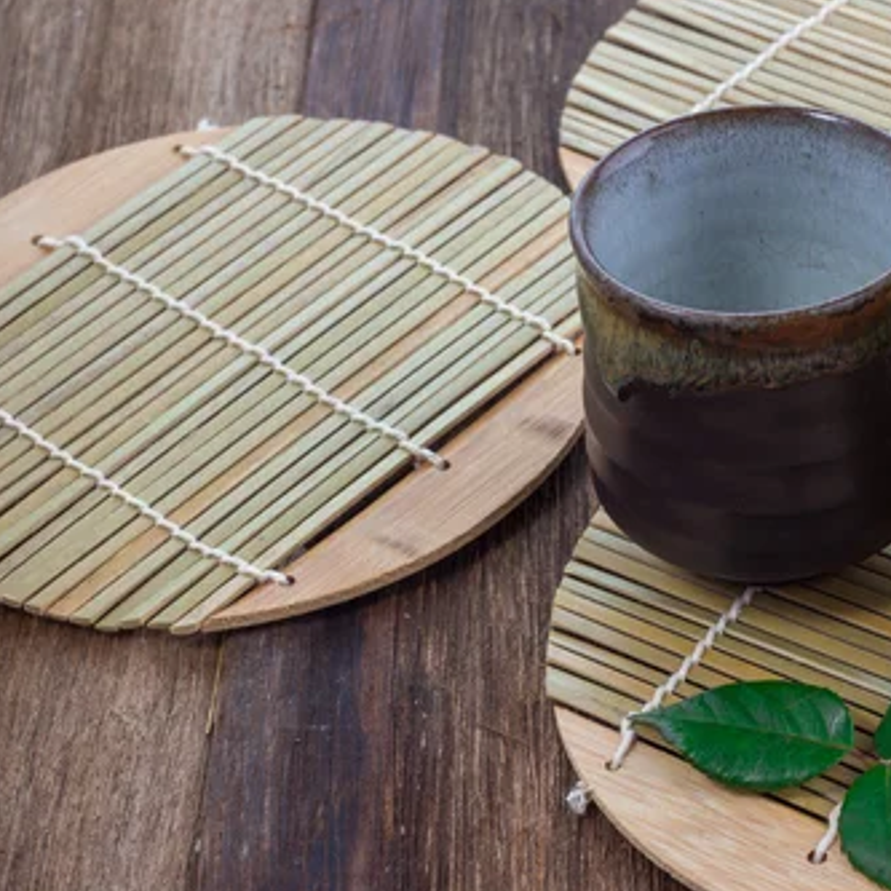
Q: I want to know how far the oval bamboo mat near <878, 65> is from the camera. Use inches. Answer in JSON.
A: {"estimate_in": 29.3}
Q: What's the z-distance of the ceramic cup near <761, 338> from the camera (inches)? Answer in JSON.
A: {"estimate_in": 21.0}
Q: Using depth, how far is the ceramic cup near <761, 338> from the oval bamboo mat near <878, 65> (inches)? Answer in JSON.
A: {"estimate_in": 9.0}
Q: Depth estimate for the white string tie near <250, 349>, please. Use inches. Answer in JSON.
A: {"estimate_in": 26.6}
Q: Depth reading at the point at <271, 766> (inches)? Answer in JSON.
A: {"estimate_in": 22.9}
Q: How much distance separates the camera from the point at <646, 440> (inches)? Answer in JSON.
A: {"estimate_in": 22.1}
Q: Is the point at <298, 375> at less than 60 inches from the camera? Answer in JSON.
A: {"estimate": true}
